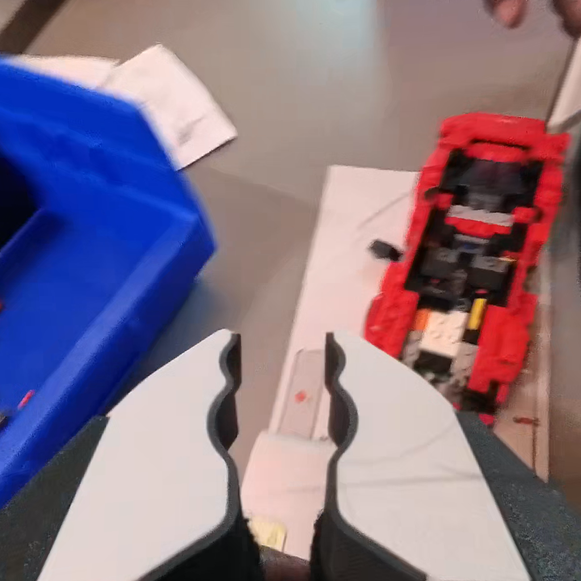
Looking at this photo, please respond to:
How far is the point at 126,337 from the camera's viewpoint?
208 mm

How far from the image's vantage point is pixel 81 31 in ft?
1.433

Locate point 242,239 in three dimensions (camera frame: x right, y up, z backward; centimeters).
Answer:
(-2.9, 2.8, -28.7)

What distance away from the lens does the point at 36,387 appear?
0.810 ft

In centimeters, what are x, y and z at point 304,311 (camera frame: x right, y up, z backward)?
(0.7, -1.4, -25.2)

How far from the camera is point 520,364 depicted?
19.7 centimetres

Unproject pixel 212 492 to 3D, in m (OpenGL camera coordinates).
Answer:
(-0.013, -0.034, -0.072)

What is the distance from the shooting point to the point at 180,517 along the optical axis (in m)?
0.068

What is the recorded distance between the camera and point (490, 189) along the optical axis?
247 mm

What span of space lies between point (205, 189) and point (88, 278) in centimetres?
9.5

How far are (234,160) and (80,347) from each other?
0.176 meters

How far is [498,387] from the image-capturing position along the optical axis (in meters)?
0.199

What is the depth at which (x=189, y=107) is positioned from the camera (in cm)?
35.0

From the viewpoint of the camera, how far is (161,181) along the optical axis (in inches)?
8.86
